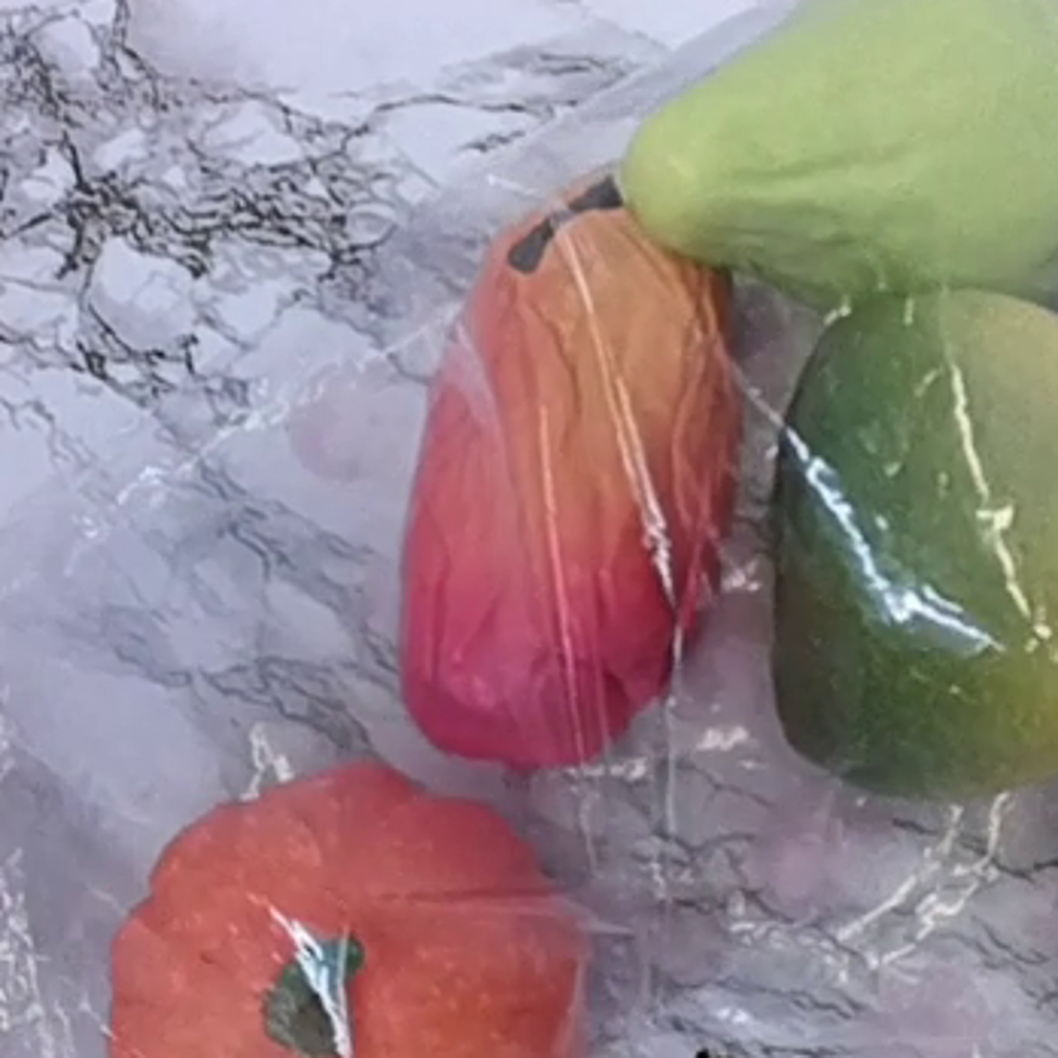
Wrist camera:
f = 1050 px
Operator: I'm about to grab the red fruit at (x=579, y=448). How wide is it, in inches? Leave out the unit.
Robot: 2.0
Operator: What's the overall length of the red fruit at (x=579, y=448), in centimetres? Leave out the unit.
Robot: 8.9
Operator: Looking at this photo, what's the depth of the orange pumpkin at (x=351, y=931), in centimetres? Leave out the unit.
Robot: 14.1
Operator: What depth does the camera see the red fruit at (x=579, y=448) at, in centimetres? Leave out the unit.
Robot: 15.4
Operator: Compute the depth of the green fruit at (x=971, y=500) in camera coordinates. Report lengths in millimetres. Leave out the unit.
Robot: 120
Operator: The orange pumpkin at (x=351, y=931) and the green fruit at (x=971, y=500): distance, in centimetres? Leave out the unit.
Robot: 10.1
